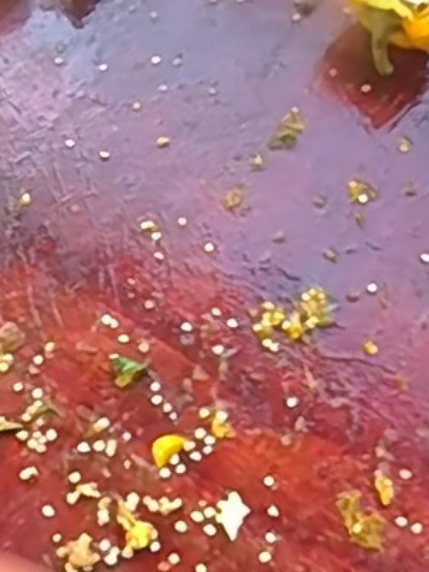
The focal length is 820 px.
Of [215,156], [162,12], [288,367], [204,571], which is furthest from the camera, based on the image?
[162,12]

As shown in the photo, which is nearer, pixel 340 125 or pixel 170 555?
pixel 170 555

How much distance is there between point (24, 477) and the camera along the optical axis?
356 mm

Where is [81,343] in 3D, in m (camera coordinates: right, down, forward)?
(-0.064, 0.027, 0.387)

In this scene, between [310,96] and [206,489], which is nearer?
[206,489]

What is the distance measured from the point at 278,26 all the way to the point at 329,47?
0.109 feet

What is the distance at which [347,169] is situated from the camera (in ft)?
1.460

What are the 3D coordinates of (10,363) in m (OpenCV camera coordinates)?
(-0.096, 0.036, 0.379)

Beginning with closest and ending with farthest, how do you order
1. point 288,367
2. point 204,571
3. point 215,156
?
1. point 204,571
2. point 288,367
3. point 215,156

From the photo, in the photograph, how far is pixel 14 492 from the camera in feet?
1.159

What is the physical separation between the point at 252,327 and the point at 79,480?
0.362 ft

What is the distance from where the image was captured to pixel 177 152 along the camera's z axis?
0.441m

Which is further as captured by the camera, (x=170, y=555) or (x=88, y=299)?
(x=88, y=299)

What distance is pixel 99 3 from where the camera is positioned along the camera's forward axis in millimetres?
484

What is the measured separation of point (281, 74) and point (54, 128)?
13.2 cm

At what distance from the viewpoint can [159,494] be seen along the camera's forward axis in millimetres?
358

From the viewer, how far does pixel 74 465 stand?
361 mm

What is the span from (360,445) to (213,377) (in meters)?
0.075

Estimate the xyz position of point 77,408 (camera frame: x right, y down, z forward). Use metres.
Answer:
(-0.064, 0.057, 0.373)

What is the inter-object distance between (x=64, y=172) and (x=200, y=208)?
74 mm

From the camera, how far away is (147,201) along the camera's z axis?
424mm

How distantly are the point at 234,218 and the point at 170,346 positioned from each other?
3.10 inches

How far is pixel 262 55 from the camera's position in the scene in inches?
18.68
